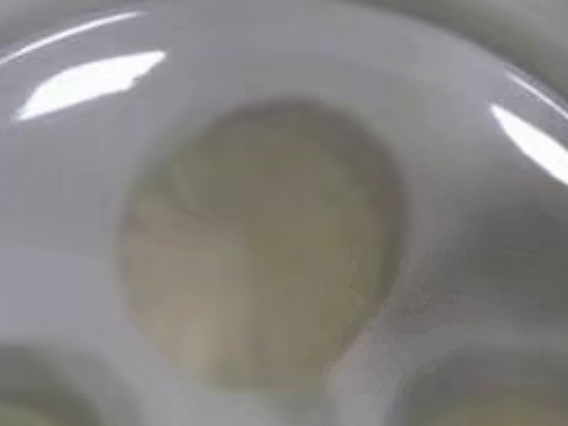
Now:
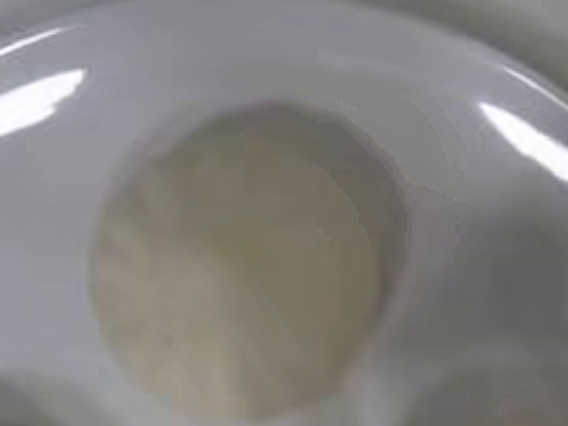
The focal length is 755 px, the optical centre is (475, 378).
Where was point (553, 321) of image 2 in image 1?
[543, 306]
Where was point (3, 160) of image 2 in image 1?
[38, 143]
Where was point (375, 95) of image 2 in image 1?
[383, 93]
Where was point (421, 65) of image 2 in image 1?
[427, 66]
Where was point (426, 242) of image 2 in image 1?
[427, 231]
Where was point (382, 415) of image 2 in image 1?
[383, 391]
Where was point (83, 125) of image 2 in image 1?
[113, 113]
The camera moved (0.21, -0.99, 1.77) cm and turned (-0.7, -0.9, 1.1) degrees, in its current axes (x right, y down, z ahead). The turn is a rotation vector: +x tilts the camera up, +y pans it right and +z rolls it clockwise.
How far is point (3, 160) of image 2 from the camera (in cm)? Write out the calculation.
Match in image 1: (38, 143)
Lens distortion: small
Without the rotation = (38, 143) rotated by (0.7, 0.9, -1.1) degrees = (48, 143)
Shift in x = 48 - 3 = 45 px
Pixels from centre = 48 - 475 = -427 px
Depth = (focal length * move right - pixels from centre * move ahead) / shift = (755 * 0.21 - (-427) * 1.77) / 45 = (158.55 - (-755.79)) / 45 = 914.34 / 45 = 20.3 cm
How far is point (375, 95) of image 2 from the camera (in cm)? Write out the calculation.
Match in image 1: (383, 93)
Lens distortion: small
Without the rotation = (383, 93) rotated by (0.7, 0.9, -1.1) degrees = (389, 85)
Shift in x = 389 - 375 = 14 px
Pixels from centre = 389 - 475 = -86 px
Depth = (focal length * move right - pixels from centre * move ahead) / shift = (755 * 0.21 - (-86) * 1.77) / 14 = (158.55 - (-152.22)) / 14 = 310.77 / 14 = 22.2 cm
